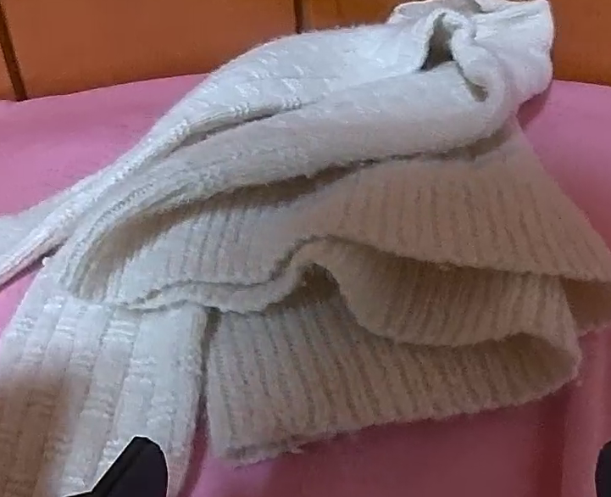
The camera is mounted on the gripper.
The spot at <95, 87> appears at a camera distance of 59.6 cm.
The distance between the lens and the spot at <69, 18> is 53.6 cm.
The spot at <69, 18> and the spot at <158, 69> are 13.3 cm apart.
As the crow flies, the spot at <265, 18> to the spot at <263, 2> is 1.8 cm.
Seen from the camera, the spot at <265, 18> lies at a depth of 52.4 cm.
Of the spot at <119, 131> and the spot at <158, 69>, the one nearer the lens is the spot at <119, 131>.
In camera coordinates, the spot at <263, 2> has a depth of 51.3 cm.
